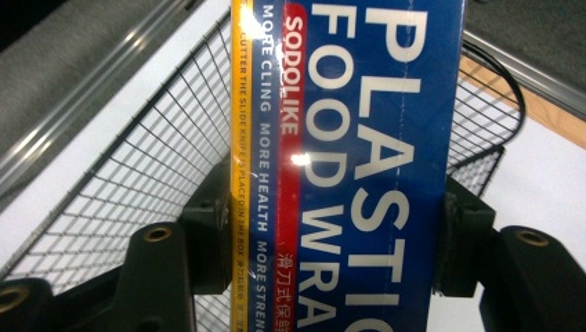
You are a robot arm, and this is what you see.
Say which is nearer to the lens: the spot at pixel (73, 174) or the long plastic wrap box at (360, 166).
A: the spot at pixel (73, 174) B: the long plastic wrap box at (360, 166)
B
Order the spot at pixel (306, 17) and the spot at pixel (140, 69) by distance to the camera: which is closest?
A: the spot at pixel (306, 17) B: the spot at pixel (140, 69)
A
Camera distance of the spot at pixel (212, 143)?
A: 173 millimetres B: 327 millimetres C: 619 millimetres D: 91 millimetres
B
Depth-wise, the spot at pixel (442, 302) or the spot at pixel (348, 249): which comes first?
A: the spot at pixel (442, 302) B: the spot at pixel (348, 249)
B
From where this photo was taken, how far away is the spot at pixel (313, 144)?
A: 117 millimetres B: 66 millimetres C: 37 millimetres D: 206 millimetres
B
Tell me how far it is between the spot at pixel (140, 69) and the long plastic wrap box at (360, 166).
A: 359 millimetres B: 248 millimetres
A
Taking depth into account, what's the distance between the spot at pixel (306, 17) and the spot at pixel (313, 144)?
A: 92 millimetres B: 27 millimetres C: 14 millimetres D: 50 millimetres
B
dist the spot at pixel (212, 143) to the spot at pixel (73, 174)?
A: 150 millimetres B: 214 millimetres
A
